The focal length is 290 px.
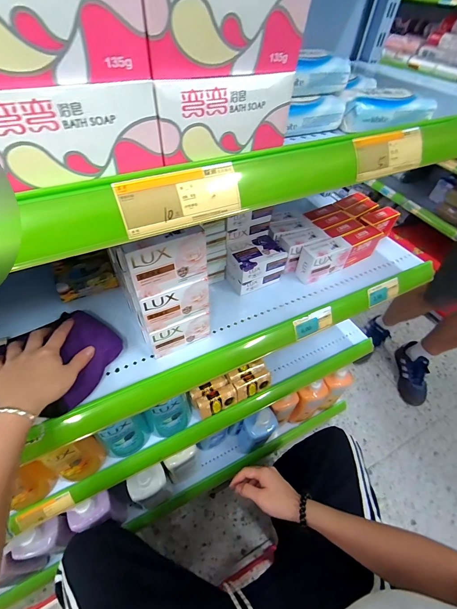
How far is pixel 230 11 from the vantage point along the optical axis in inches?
6.32

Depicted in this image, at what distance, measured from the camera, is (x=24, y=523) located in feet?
1.73

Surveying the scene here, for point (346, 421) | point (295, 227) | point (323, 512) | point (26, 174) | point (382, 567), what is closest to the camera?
point (26, 174)

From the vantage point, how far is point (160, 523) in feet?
3.00

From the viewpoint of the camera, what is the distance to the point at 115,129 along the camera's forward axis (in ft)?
0.57

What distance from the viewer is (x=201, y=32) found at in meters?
0.16

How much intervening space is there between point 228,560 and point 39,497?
0.64m

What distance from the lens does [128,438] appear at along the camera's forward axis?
1.781ft

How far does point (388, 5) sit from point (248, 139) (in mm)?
567

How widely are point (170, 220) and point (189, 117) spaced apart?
0.07 m

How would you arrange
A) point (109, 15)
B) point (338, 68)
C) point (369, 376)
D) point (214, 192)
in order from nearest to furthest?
point (109, 15) → point (214, 192) → point (338, 68) → point (369, 376)

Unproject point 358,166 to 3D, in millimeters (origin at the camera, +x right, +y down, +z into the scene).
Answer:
(120, -128, 267)

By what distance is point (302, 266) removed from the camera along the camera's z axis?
54.1 centimetres

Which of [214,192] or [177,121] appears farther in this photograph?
[214,192]

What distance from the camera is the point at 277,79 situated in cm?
19.8

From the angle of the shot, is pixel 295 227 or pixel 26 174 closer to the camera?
pixel 26 174

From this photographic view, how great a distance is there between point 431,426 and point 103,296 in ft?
4.48

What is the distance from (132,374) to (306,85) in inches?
15.77

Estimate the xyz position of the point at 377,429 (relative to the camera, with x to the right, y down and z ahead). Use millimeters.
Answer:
(600, 503, 1170)

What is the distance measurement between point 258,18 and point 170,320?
304 millimetres

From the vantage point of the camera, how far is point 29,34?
135 mm

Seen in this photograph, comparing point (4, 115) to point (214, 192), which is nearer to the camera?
point (4, 115)

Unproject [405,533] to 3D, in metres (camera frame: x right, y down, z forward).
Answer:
(0.238, 0.308, 0.390)
